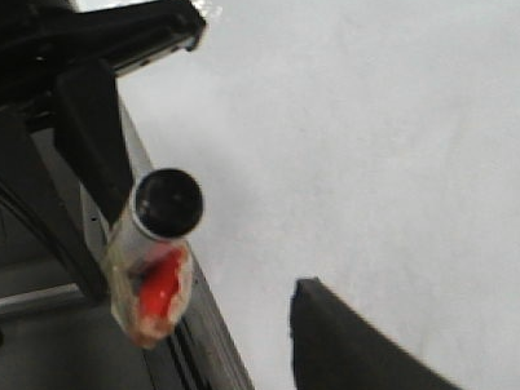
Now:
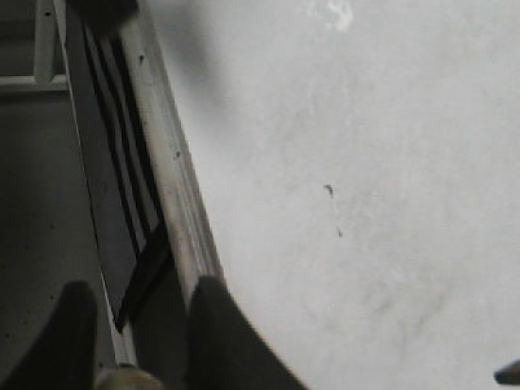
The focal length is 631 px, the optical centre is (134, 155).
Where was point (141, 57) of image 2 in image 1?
hidden
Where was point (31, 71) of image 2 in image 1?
hidden
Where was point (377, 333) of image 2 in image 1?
hidden
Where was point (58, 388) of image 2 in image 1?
on the gripper
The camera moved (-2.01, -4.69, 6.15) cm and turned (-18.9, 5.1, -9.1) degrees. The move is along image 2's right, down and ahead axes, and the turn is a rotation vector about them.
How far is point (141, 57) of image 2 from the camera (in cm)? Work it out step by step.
Same point in image 1: hidden, so can't triangulate
Depth ≈ 34.1 cm
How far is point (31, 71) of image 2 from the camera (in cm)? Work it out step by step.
Same point in image 1: hidden, so can't triangulate
Depth ≈ 135.0 cm
